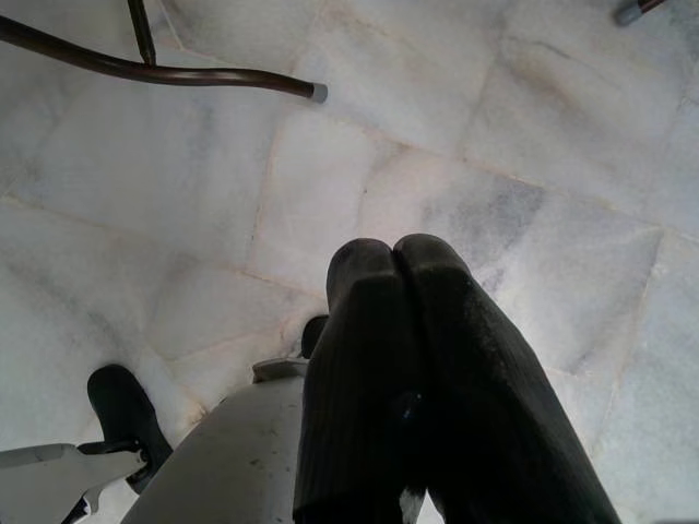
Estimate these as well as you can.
Question: Please report the distance between the lens and the spot at pixel <117, 472>. Answer in mm. Roughly is fine. Reply in plain English.
Answer: Looking through the camera, the spot at pixel <117, 472> is about 487 millimeters away.

Question: Distance of the spot at pixel <237, 234> from the lens in mm? Roughly is fine. Reply in plain English.
Answer: The depth at the spot at pixel <237, 234> is 634 millimeters.

Question: How far from the camera would you say the spot at pixel <540, 251> is in mm? Roughly is fine. Reply in plain English.
Answer: Along the camera's viewing axis, the spot at pixel <540, 251> is 641 millimeters out.

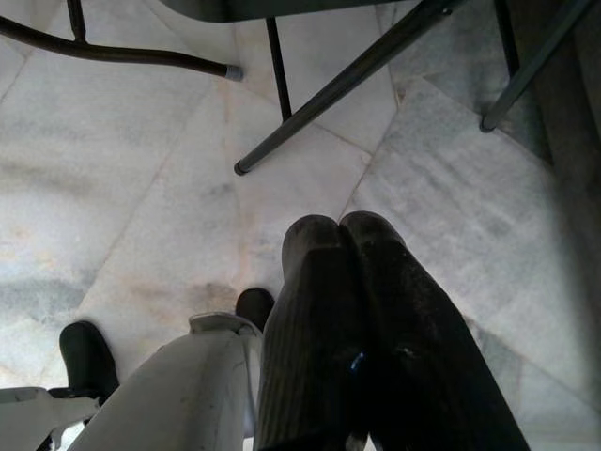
Question: Please report the distance between the lens and the spot at pixel <251, 44>. Answer in mm. Roughly is fine. Reply in plain English.
Answer: Looking through the camera, the spot at pixel <251, 44> is about 672 millimeters away.

Question: Distance of the spot at pixel <176, 210> from the lens in mm? Roughly is fine. Reply in plain English.
Answer: The depth at the spot at pixel <176, 210> is 659 millimeters.

Question: How far from the camera would you say the spot at pixel <243, 308> is in mm? Roughly is fine. Reply in plain English.
Answer: Along the camera's viewing axis, the spot at pixel <243, 308> is 622 millimeters out.

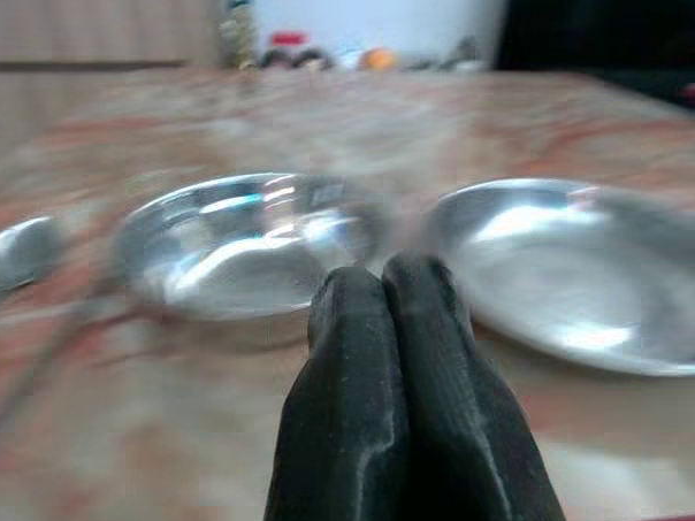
Question: Please report the distance between the lens and the spot at pixel <200, 76>. Answer in mm. Roughly is fine. Reply in plain English.
Answer: Looking through the camera, the spot at pixel <200, 76> is about 803 millimeters away.

Question: Distance of the spot at pixel <590, 198> from the lens in mm? Roughly is fine. Reply in plain English.
Answer: The depth at the spot at pixel <590, 198> is 337 millimeters.

Question: How far from the camera would you say the spot at pixel <31, 497> is in mm? Roughly is fine. Reply in plain English.
Answer: Along the camera's viewing axis, the spot at pixel <31, 497> is 165 millimeters out.

